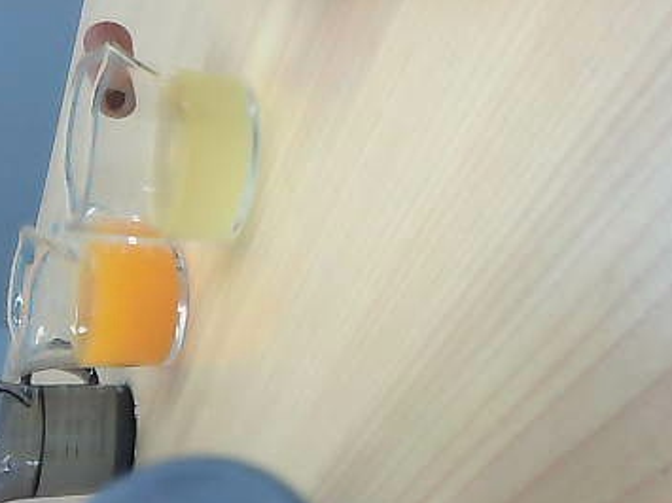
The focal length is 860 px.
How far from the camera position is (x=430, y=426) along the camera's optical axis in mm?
180

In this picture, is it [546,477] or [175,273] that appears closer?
[546,477]

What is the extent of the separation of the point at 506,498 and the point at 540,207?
0.052 meters

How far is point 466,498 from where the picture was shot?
0.549 ft

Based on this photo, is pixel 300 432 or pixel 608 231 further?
pixel 300 432

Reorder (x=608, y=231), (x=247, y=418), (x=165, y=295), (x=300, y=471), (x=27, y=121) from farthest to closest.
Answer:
(x=27, y=121), (x=165, y=295), (x=247, y=418), (x=300, y=471), (x=608, y=231)

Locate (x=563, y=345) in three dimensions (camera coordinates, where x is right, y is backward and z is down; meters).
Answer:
(0.038, -0.145, 0.016)

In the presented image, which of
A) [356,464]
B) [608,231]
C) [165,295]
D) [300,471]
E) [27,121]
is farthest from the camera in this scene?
[27,121]

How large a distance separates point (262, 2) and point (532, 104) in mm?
161

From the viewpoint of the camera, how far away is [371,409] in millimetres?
203

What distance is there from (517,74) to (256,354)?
5.65 inches

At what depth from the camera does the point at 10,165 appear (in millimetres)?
2217

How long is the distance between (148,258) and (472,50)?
20.5 cm

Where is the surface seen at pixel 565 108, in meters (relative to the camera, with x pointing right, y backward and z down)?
(0.039, -0.147, -0.025)

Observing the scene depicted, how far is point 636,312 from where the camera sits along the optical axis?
13.0cm

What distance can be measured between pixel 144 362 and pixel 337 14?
0.179 metres

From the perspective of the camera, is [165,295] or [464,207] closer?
[464,207]

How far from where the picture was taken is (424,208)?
0.186m

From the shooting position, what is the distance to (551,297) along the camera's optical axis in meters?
0.148

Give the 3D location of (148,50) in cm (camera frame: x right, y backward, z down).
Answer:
(-9.8, -44.5, -10.5)

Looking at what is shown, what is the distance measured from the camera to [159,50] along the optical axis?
42.2cm

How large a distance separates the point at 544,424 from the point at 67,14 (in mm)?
1932

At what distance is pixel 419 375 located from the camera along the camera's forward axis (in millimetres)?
185
